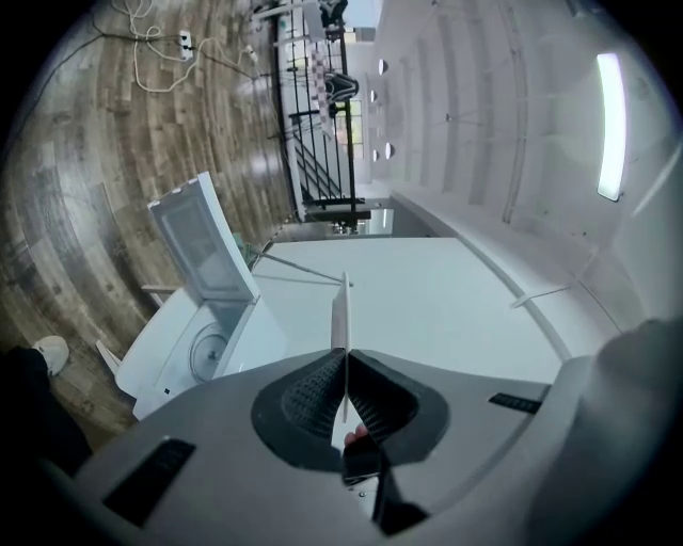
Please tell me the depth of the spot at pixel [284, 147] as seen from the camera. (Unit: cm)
192 centimetres.
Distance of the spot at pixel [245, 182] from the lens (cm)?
124 centimetres.
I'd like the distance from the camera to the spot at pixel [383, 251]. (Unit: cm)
134 centimetres.
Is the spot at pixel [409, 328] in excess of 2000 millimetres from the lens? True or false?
False.
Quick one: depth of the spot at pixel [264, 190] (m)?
1.57 metres.
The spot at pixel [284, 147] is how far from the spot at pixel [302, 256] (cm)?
184 centimetres.
